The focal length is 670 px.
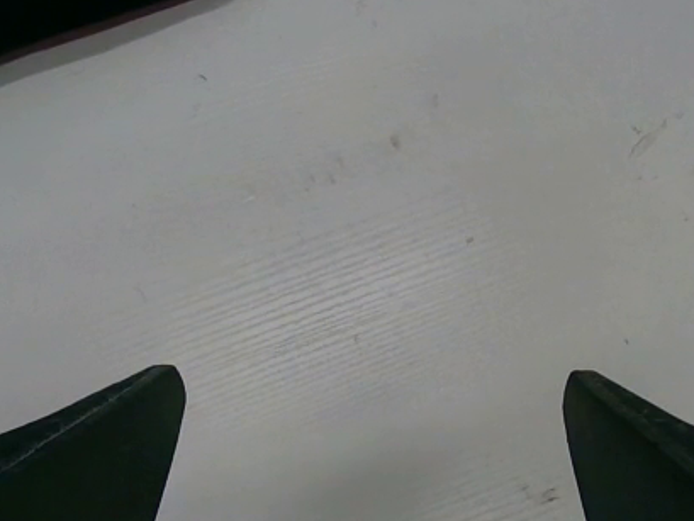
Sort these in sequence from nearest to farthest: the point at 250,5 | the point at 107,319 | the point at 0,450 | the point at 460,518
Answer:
1. the point at 0,450
2. the point at 460,518
3. the point at 107,319
4. the point at 250,5

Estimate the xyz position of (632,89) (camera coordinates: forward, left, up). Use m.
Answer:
(0.341, -0.148, 0.089)

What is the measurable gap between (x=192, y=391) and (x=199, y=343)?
0.023 metres

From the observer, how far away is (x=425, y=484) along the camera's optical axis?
30.7 cm

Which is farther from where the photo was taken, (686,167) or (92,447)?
(686,167)

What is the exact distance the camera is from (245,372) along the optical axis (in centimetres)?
31.9

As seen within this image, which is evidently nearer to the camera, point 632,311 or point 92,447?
point 92,447

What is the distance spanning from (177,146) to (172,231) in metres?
0.043

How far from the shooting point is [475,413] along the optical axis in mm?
312

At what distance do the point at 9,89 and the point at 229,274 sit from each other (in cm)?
14.5

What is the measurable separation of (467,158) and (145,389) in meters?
0.239

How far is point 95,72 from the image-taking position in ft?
1.140

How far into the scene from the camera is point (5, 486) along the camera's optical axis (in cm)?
8.6

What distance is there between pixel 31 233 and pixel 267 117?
0.128 metres

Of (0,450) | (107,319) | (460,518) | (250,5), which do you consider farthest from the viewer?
(250,5)

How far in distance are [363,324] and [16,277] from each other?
6.65 inches

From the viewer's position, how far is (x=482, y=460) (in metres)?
0.308

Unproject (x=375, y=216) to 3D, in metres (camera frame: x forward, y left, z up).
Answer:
(0.331, -0.015, 0.021)

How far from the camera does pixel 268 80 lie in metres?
0.345

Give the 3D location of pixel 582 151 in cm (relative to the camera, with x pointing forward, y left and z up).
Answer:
(33.5, -12.1, 5.5)

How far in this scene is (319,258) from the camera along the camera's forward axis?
32.8 centimetres

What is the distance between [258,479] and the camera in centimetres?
30.9

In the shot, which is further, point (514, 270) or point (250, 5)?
point (250, 5)
